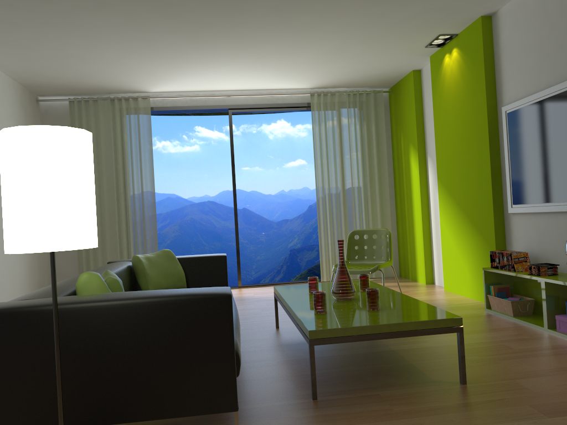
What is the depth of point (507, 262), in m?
3.997
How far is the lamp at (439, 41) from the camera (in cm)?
503.5
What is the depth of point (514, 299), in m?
4.010
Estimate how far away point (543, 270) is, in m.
3.626
